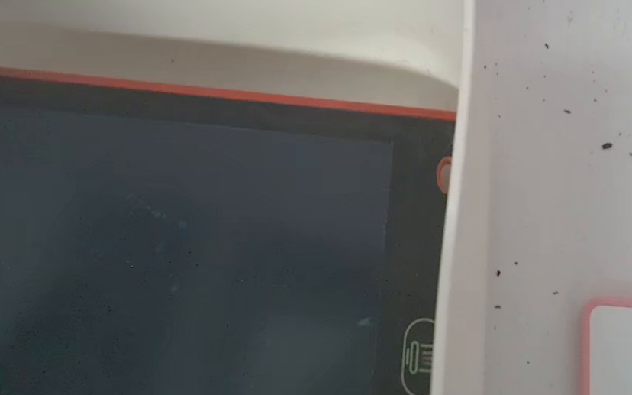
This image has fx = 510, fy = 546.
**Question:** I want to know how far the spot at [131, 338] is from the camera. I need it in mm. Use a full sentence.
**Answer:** The distance between the lens and the spot at [131, 338] is 134 millimetres.

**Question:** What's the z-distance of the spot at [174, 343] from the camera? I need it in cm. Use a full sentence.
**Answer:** In camera coordinates, the spot at [174, 343] has a depth of 13.3 centimetres.

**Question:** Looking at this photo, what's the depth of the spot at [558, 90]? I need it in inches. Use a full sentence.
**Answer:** Seen from the camera, the spot at [558, 90] lies at a depth of 7.1 inches.

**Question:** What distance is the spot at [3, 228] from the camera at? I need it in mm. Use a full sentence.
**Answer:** Seen from the camera, the spot at [3, 228] lies at a depth of 143 millimetres.

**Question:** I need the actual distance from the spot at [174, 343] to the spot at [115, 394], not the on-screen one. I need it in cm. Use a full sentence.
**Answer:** Taking depth into account, the spot at [174, 343] and the spot at [115, 394] are 1.7 centimetres apart.

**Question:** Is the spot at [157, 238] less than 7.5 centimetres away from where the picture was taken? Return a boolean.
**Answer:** False

